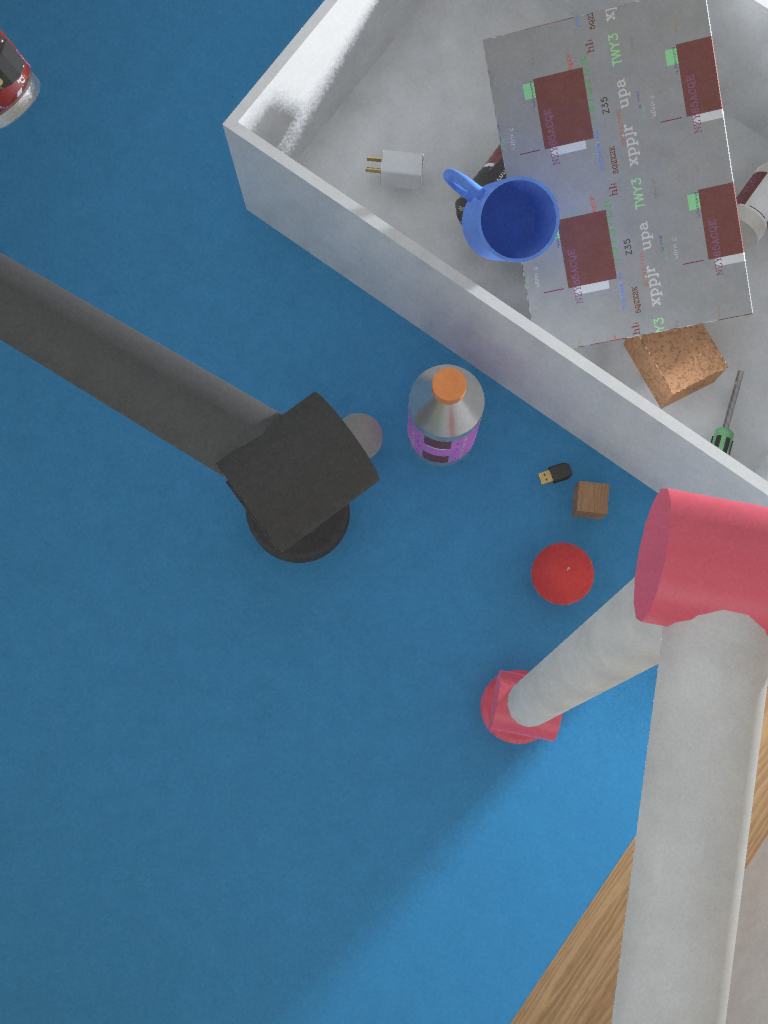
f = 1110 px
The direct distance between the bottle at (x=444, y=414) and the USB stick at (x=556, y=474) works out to 17.6 cm.
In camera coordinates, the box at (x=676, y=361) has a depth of 108.4 cm.
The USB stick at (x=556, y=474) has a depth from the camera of 111.0 cm.
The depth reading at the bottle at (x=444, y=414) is 99.0 cm.
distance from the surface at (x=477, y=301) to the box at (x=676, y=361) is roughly 23.0 cm
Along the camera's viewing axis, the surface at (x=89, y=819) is 106.0 cm out.
